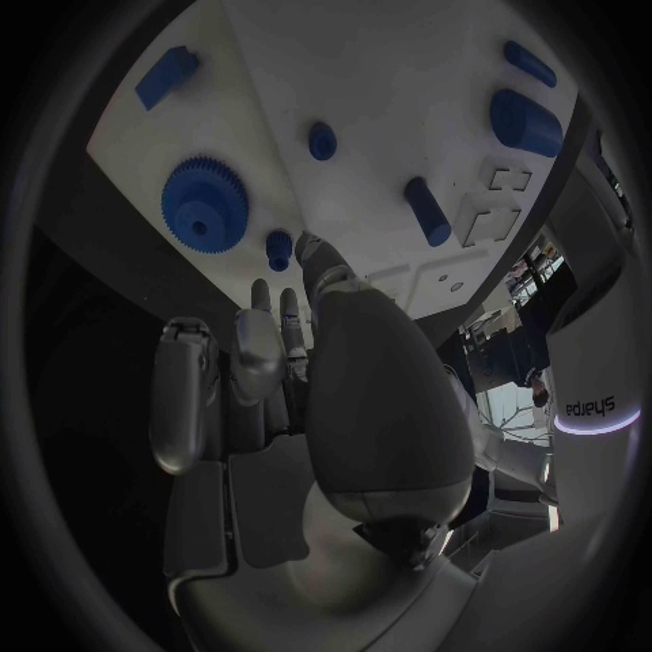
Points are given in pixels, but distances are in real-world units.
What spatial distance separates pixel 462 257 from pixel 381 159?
17.8 cm

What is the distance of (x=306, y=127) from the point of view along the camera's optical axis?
0.071 m

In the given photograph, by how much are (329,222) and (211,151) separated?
0.087 m

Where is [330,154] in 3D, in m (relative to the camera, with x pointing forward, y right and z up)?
(0.072, 0.004, 0.065)

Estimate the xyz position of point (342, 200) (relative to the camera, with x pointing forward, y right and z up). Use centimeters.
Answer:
(11.0, 1.4, 6.6)

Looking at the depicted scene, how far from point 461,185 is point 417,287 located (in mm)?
124

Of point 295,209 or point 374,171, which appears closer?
point 374,171

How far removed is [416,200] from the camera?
9.8cm

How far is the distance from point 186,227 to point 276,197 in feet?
0.206

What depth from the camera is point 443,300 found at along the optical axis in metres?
0.275

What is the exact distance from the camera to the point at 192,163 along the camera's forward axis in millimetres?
75

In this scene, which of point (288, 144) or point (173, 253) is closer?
point (288, 144)

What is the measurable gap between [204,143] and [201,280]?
4.69 inches

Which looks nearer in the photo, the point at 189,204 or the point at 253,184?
the point at 189,204

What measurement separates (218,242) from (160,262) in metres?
0.087

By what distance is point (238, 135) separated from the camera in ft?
0.247

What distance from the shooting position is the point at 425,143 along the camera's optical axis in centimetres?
7.9

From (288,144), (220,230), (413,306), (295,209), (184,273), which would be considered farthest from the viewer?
(413,306)

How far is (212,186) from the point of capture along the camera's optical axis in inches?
3.34

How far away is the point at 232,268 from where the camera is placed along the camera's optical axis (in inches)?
6.26

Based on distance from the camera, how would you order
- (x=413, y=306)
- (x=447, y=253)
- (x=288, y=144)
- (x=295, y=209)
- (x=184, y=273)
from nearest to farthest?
1. (x=288, y=144)
2. (x=295, y=209)
3. (x=184, y=273)
4. (x=447, y=253)
5. (x=413, y=306)

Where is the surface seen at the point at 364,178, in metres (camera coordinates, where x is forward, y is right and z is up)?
(0.098, 0.027, 0.072)

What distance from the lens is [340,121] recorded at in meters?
0.070
